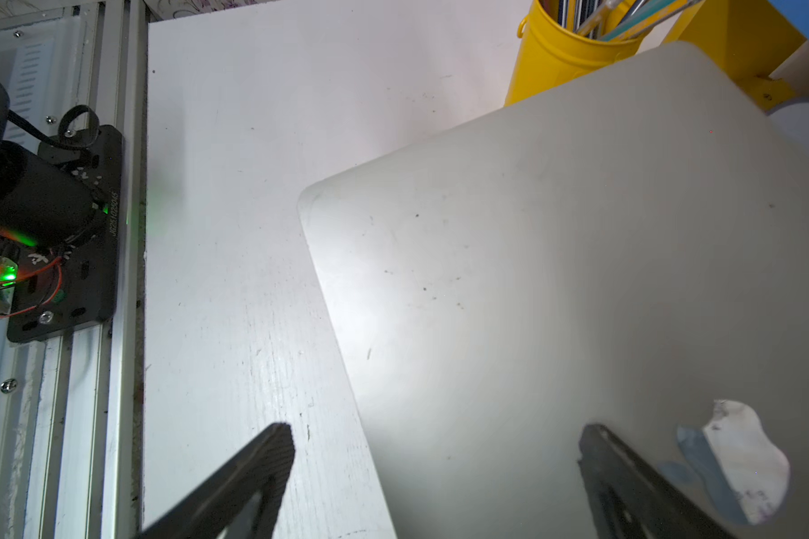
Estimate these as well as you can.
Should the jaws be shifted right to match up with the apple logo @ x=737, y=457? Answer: Yes.
